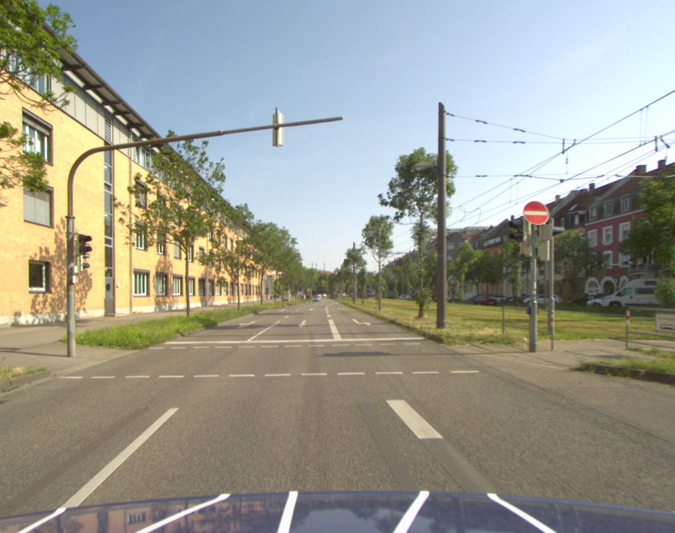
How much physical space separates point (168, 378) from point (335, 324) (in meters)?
12.6

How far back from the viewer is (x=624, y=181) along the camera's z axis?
59112mm

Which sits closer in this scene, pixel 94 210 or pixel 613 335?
pixel 613 335

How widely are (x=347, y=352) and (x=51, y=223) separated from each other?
17062 mm

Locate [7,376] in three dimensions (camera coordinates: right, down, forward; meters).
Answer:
(-6.51, 2.15, 6.73)

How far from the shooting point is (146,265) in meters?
28.3

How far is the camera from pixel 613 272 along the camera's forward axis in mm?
53439

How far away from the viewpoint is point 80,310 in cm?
1984

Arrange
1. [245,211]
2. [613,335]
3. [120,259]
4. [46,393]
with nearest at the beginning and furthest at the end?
[46,393]
[613,335]
[120,259]
[245,211]

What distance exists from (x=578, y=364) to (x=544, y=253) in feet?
16.3

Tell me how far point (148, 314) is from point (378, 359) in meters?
22.2

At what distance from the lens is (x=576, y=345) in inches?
439

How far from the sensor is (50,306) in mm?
17569

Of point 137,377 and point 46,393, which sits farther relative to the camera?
point 137,377

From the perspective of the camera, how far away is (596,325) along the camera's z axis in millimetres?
16907

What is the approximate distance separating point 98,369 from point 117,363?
81cm

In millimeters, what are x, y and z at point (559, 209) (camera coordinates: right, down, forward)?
(36337, -9125, 70748)

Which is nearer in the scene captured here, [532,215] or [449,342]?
[532,215]

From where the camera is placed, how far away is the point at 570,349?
1052cm

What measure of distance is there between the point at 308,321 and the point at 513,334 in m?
11.1

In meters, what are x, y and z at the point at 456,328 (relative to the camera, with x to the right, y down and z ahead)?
(4.48, 2.47, 15.53)

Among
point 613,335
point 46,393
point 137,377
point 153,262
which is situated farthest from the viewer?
point 153,262

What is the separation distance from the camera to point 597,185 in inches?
2585
